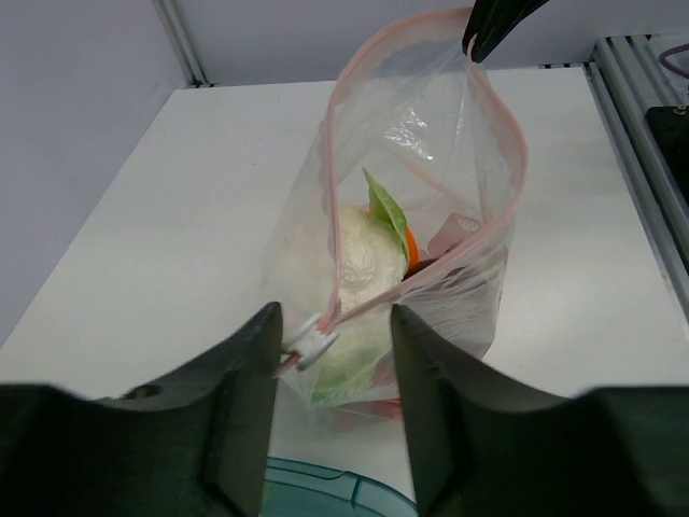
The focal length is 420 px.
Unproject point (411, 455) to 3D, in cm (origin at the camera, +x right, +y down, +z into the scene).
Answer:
(1.8, 5.4, 11.7)

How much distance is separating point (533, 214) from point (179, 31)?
0.69 metres

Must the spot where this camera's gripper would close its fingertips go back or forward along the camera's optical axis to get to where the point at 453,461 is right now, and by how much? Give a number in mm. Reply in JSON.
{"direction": "back", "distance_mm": 75}

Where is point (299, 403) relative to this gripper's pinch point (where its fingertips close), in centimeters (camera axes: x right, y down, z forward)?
(-4.0, 10.9, 23.3)

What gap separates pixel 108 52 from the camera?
24.27 inches

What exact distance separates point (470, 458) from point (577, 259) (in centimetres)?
43.5

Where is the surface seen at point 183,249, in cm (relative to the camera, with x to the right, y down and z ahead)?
(-20.2, -1.6, 52.1)

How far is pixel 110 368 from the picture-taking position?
430 mm

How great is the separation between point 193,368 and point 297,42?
0.80m

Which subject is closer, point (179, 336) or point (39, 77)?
point (179, 336)

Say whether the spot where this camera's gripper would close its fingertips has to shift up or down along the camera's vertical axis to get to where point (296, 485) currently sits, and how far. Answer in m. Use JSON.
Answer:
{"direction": "down", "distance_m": 0.125}

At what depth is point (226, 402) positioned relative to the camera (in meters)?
0.08

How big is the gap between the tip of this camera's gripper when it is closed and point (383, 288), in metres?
0.09

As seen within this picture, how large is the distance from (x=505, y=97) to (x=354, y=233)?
50.3cm

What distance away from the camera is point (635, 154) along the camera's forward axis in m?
0.53

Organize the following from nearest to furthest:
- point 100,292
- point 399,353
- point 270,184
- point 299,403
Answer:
point 399,353
point 299,403
point 100,292
point 270,184

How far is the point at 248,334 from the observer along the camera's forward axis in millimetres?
114

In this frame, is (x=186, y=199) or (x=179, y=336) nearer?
(x=179, y=336)

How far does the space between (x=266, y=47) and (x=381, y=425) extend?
70.5 centimetres

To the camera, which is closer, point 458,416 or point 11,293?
point 458,416

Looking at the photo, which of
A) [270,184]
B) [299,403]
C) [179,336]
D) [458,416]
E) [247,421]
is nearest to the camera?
[458,416]

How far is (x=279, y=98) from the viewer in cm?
70.9

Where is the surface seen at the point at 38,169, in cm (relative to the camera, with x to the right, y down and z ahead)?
(-37.7, -11.3, 50.8)

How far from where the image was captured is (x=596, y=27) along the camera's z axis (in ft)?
2.22

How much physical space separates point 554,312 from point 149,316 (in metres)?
0.43

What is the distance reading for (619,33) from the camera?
680mm

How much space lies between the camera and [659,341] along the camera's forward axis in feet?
1.22
